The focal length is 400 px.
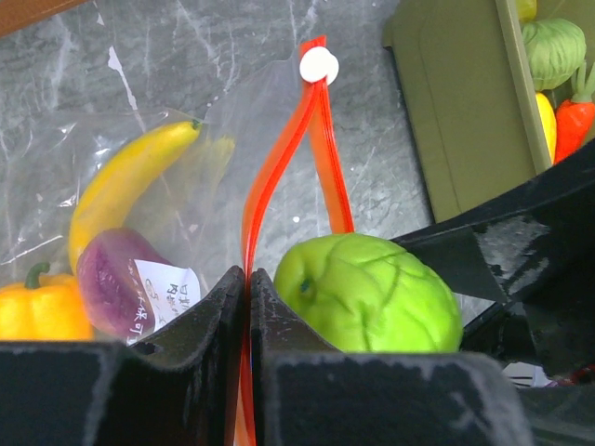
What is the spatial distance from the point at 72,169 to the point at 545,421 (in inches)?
13.35

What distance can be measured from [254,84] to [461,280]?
304 millimetres

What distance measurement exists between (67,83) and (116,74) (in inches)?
1.64

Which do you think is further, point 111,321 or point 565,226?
point 111,321

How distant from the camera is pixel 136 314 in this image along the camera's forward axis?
23.7 centimetres

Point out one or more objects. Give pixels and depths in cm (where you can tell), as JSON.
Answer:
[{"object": "yellow banana", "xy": [122, 181], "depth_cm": 27.0}, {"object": "red-orange zipper", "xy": [275, 167]}, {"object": "clear zip-top bag", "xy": [151, 186]}, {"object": "orange pepper", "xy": [29, 311], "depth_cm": 23.7}, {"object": "white slider", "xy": [319, 65], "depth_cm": 17.4}]

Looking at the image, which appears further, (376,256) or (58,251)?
(58,251)

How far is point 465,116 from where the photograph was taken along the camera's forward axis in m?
0.429

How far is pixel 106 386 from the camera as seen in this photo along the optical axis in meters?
0.031

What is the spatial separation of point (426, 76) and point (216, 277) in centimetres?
31.9

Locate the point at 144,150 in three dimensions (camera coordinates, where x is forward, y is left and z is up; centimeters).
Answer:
(26.5, 10.4, 5.0)

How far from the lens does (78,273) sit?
0.247 metres

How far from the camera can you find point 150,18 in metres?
0.360

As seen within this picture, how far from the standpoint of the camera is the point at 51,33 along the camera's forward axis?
0.315 m

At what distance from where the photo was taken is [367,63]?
0.498 m

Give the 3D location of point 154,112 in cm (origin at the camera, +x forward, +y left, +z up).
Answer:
(35.6, 13.0, 10.0)

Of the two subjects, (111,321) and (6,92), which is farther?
(6,92)

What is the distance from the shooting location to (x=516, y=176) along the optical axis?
15.68 inches
